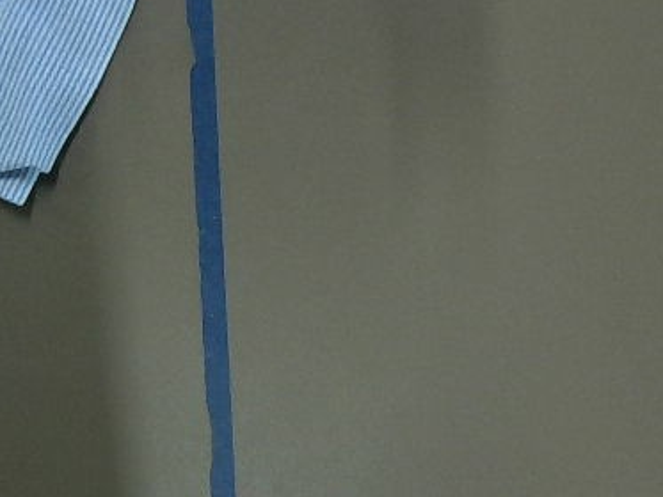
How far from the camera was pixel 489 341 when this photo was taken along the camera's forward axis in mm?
334

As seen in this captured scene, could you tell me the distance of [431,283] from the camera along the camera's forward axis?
1.079 ft

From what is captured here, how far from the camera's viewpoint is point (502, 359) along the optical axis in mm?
336

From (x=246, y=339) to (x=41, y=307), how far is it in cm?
8.1

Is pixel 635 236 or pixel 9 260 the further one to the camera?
pixel 635 236

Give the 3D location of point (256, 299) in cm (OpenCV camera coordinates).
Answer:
(-2.9, 2.0, 32.2)

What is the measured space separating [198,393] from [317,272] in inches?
2.65

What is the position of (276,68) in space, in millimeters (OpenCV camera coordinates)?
(-21, -69, 312)

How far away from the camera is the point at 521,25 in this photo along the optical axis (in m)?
0.320

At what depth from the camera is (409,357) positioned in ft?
1.089

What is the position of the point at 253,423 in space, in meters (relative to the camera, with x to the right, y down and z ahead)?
(-0.031, 0.070, 0.328)

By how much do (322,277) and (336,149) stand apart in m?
0.050

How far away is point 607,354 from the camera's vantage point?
0.340 meters

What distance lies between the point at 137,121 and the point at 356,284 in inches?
4.19

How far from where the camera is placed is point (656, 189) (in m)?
0.334

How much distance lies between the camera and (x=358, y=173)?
32.1 centimetres

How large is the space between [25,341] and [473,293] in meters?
0.177

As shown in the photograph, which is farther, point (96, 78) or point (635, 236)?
point (635, 236)

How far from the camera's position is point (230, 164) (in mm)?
315

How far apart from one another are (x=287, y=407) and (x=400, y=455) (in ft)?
0.163
